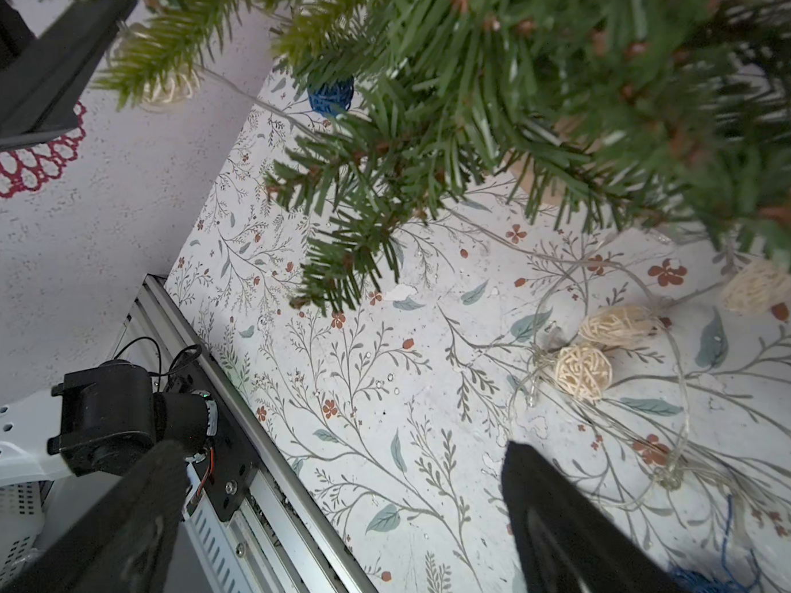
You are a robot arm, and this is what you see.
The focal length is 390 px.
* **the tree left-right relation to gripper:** right
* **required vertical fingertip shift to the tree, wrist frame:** up 3.7in
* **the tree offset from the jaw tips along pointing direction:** 0.9in
